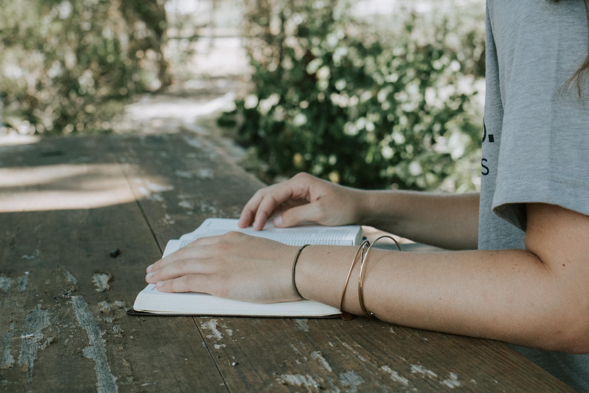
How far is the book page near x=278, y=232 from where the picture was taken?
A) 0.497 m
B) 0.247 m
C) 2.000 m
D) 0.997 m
D
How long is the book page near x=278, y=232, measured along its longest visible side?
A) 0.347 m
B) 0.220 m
B
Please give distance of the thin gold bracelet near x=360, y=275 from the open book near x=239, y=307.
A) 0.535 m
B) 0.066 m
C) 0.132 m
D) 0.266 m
C
